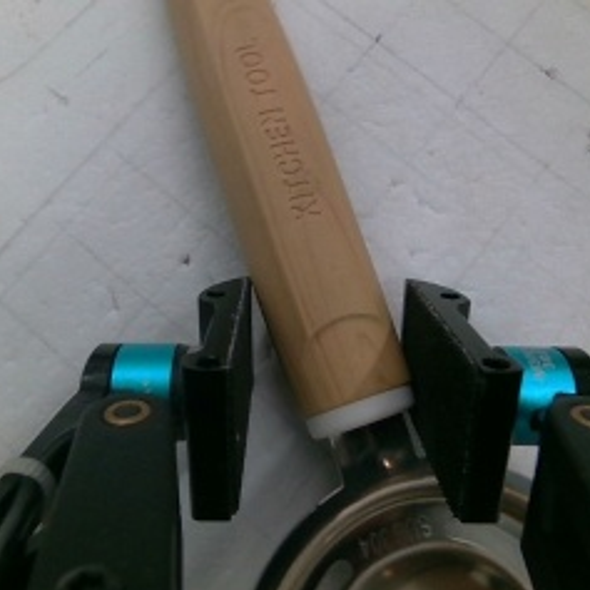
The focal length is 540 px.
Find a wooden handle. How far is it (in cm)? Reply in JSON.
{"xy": [324, 312], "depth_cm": 8.2}
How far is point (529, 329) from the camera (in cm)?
11.2
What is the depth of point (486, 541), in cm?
8.6
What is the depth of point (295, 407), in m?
0.108
